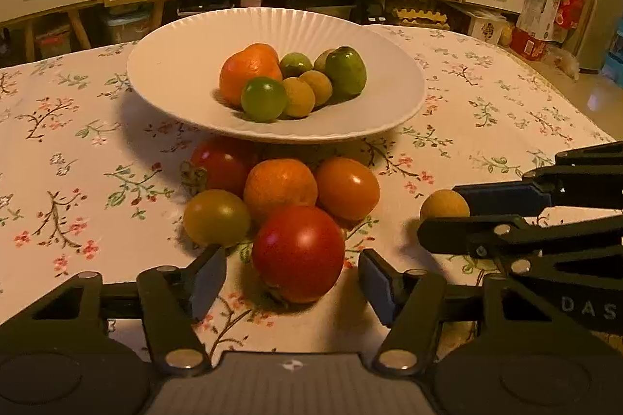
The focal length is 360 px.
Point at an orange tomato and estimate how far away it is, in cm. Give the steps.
Position in the image: (350, 191)
Opposite edges: (318, 167), (373, 208)
Apparent size = √((373 − 318)² + (208 − 167)²) = 69 px
True size ≈ 3.4 cm
Distance = focal length × true size ÷ apparent size = 360 × 3.4 ÷ 69 = 17.7 cm
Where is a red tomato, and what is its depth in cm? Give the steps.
Position in the image: (298, 251)
Opposite edges: (267, 220), (333, 285)
Apparent size = √((333 − 267)² + (285 − 220)²) = 93 px
True size ≈ 3.8 cm
Distance = focal length × true size ÷ apparent size = 360 × 3.8 ÷ 93 = 14.7 cm
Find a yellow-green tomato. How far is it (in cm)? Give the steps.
Position in the image: (217, 216)
Opposite edges: (183, 216), (250, 219)
Apparent size = √((250 − 183)² + (219 − 216)²) = 67 px
True size ≈ 3.1 cm
Distance = focal length × true size ÷ apparent size = 360 × 3.1 ÷ 67 = 16.7 cm
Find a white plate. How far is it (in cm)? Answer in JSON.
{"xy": [174, 67], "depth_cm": 24.7}
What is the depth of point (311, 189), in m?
0.172
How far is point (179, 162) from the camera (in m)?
0.210
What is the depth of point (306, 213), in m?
0.148
